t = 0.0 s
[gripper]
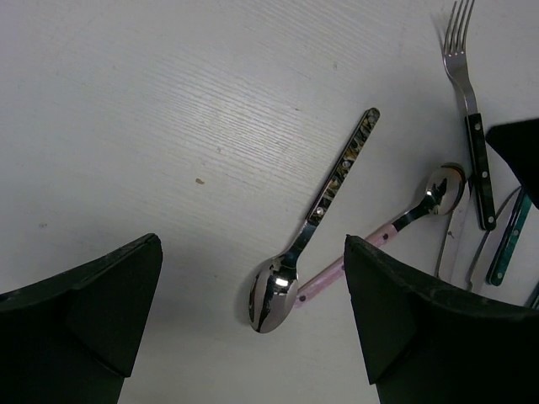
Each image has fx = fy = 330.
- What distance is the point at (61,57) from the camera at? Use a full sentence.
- In camera coordinates, the point at (61,57) has a depth of 23.8 cm.
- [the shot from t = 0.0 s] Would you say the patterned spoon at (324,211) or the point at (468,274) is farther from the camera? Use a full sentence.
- Ranking the patterned spoon at (324,211) and the point at (468,274) by depth, the farther comes out as the point at (468,274).
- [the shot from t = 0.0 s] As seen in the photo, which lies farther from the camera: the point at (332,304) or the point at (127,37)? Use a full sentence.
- Of the point at (332,304) and the point at (127,37), the camera is farther from the point at (332,304).
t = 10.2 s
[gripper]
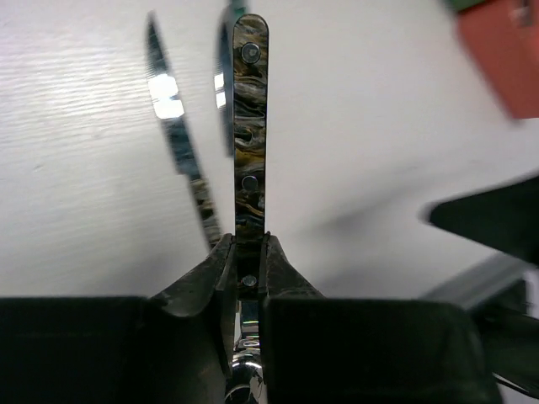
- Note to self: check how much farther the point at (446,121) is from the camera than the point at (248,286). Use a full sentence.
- The depth offset of the point at (446,121) relative to the point at (248,286) is 25.8 cm.
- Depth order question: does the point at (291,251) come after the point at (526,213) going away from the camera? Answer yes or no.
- Yes
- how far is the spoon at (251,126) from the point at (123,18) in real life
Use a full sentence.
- A string stretched from the point at (123,18) to the spoon at (251,126) would measure 16.7 cm.
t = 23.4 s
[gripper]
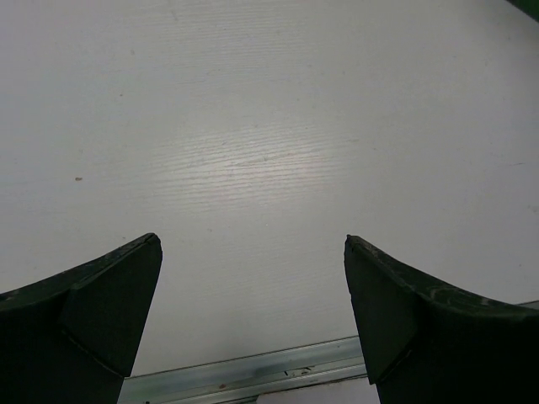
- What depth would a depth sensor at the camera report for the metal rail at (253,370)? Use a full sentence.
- From the lens, the metal rail at (253,370) is about 33.2 cm away.
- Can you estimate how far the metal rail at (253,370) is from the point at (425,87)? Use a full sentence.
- Measured in 3D, the distance from the point at (425,87) to the metal rail at (253,370) is 37.0 cm.
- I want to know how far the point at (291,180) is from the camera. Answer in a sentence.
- The distance from the camera to the point at (291,180) comes out to 36.0 cm.
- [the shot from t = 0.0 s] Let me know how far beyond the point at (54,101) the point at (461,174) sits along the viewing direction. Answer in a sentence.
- The depth of the point at (461,174) minus the depth of the point at (54,101) comes out to 7.0 cm.
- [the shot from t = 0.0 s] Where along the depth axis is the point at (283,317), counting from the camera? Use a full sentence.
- Judging by eye, the point at (283,317) is 26.4 cm from the camera.
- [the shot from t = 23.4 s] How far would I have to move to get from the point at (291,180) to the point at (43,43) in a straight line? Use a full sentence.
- The direct distance between the point at (291,180) and the point at (43,43) works out to 31.3 cm.
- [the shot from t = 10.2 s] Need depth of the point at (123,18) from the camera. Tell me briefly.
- The scene depth at the point at (123,18) is 22.0 cm.
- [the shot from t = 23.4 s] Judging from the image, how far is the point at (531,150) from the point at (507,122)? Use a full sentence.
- Measured point to point, the point at (531,150) and the point at (507,122) are 4.3 cm apart.
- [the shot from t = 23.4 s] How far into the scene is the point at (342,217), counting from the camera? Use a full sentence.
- The point at (342,217) has a depth from the camera of 35.9 cm.
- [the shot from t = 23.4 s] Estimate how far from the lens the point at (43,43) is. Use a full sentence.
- The point at (43,43) has a depth from the camera of 36.0 cm.
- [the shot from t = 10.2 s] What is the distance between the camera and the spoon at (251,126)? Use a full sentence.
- Looking through the camera, the spoon at (251,126) is about 11.9 cm away.
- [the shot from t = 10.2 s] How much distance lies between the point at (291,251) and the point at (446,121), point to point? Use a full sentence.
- The actual distance between the point at (291,251) and the point at (446,121) is close to 25.3 cm.
